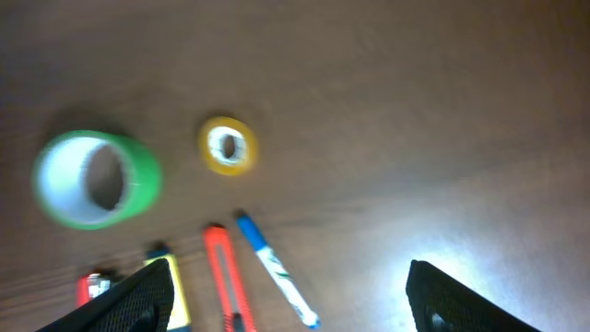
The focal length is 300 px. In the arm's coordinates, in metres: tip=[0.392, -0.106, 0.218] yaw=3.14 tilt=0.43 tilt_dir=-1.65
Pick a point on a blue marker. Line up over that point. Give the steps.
Blue marker: at (251, 231)
Where the gripper would land: (286, 197)
Offset right in the picture ≈ -0.036 m
Offset up in the picture ≈ -0.033 m
Picture right, in the arm's axes = (cos(yaw), sin(yaw)) = (cos(3.14), sin(3.14)) = (-1.000, 0.002)
Picture up, in the arm's axes = (-sin(yaw), cos(yaw)) = (-0.002, -1.000)
Move = offset right × picture right + offset up × picture up = -0.036 × (-1.000, 0.002) + (-0.033) × (-0.002, -1.000) = (0.036, 0.033) m
New position = tip + move = (0.392, -0.106) + (0.036, 0.033) = (0.428, -0.073) m
Distance to move = √(0.036² + 0.033²) = 0.049 m
Lined up already (within 0.02 m)? 0.049 ≥ 0.02, so no
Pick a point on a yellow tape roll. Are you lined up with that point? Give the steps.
Yellow tape roll: at (222, 128)
Where the gripper would land: (286, 197)
Offset right in the picture ≈ -0.064 m
Offset up in the picture ≈ 0.070 m
Picture right, in the arm's axes = (cos(yaw), sin(yaw)) = (cos(3.14), sin(3.14)) = (-1.000, 0.002)
Picture up, in the arm's axes = (-sin(yaw), cos(yaw)) = (-0.002, -1.000)
Move = offset right × picture right + offset up × picture up = -0.064 × (-1.000, 0.002) + 0.070 × (-0.002, -1.000) = (0.064, -0.070) m
New position = tip + move = (0.392, -0.106) + (0.064, -0.070) = (0.456, -0.176) m
Distance to move = √(0.064² + (-0.070)²) = 0.095 m
Lined up (within 0.02 m)? 0.095 ≥ 0.02, so no
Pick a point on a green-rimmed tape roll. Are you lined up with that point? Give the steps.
Green-rimmed tape roll: at (68, 204)
Where the gripper would land: (286, 197)
Offset right in the picture ≈ -0.208 m
Offset up in the picture ≈ -0.003 m
Picture right, in the arm's axes = (cos(yaw), sin(yaw)) = (cos(3.14), sin(3.14)) = (-1.000, 0.002)
Picture up, in the arm's axes = (-sin(yaw), cos(yaw)) = (-0.002, -1.000)
Move = offset right × picture right + offset up × picture up = -0.208 × (-1.000, 0.002) + (-0.003) × (-0.002, -1.000) = (0.208, 0.003) m
New position = tip + move = (0.392, -0.106) + (0.208, 0.003) = (0.600, -0.103) m
Distance to move = √(0.208² + 0.003²) = 0.208 m
Lined up (within 0.02 m)? 0.208 ≥ 0.02, so no
